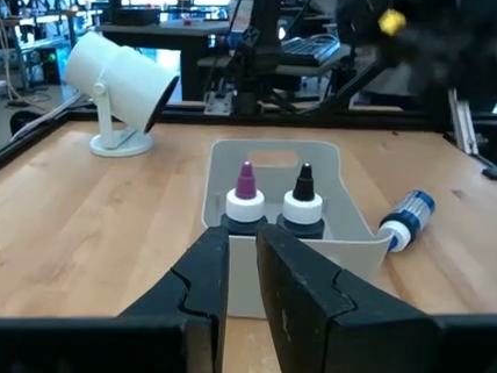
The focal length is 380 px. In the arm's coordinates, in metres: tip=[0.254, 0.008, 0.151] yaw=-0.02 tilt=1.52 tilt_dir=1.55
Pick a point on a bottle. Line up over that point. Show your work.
Bottle: at (300, 217)
Spot straight below the gripper: below the image
Offset right in the image ≈ 0.058 m
Offset up in the image ≈ 0.140 m
Image right, in the arm's axes = (cos(yaw), sin(yaw)) = (cos(-0.02), sin(-0.02)) = (1.000, -0.020)
Image up, in the arm's axes = (-sin(yaw), cos(yaw)) = (0.020, 1.000)
Move = offset right · image right + offset up · image up = 0.058 · (1.000, -0.020) + 0.140 · (0.020, 1.000) = (0.061, 0.139) m
New position = tip + move = (0.254, 0.008) + (0.061, 0.139) = (0.315, 0.147) m
Length of the move = √(0.061² + 0.139²) = 0.152 m
Lined up before the move (within 0.02 m)? 0.152 ≥ 0.02, so no
